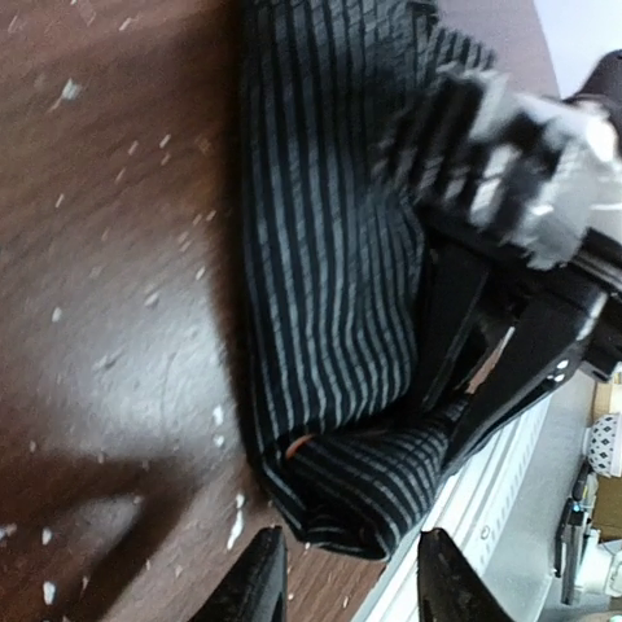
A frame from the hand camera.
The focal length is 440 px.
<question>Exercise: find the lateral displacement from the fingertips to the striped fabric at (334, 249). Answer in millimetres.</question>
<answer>7 mm left to line up with the striped fabric.</answer>
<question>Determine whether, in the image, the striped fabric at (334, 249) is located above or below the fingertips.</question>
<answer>The striped fabric at (334, 249) appears above the fingertips in the image.</answer>
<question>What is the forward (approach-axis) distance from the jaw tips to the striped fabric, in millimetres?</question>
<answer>Approx. 56 mm.</answer>
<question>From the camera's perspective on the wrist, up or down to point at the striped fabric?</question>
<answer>Head up to aim at the striped fabric.</answer>
